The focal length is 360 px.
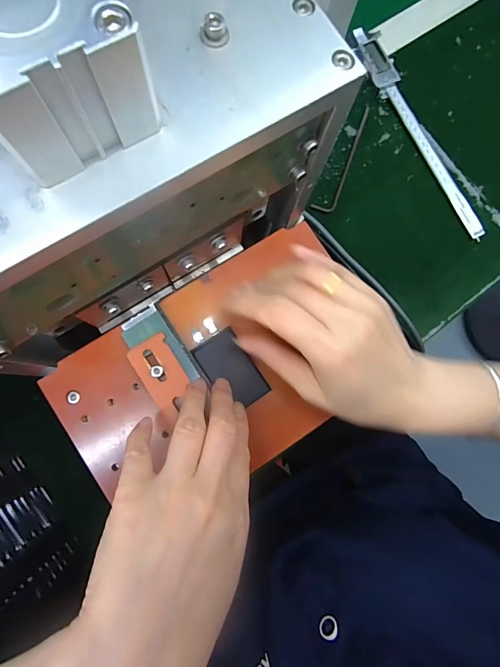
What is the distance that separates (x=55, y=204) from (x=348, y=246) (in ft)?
1.09

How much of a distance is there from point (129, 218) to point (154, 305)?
118 mm

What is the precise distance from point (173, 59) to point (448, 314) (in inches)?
14.52

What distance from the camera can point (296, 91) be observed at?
0.15 metres

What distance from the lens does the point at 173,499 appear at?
17.2cm

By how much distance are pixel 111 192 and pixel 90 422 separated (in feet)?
0.56

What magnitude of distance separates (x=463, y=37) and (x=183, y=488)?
0.61 meters

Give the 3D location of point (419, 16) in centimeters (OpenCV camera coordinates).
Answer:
(21.4, -40.2, 45.8)

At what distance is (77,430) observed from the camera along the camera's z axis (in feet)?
0.82

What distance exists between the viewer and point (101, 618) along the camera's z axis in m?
0.14

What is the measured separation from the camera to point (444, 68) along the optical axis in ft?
1.48

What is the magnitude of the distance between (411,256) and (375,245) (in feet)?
0.14

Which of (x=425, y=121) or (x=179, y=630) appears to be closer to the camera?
(x=179, y=630)

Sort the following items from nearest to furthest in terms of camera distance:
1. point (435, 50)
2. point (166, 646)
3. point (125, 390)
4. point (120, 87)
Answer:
point (120, 87) → point (166, 646) → point (125, 390) → point (435, 50)

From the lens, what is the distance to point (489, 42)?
1.500ft

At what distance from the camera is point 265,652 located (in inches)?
8.44

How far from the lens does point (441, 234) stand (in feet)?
1.36

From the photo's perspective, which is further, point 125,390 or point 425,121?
point 425,121

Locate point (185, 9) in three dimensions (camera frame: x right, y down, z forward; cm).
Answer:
(-2.7, -13.3, 14.9)

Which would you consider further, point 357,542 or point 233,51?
point 357,542

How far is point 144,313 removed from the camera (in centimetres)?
25.7

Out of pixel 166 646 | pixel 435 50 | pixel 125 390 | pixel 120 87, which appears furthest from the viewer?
pixel 435 50

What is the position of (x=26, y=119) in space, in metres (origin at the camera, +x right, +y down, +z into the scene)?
(-0.066, -0.063, 0.106)
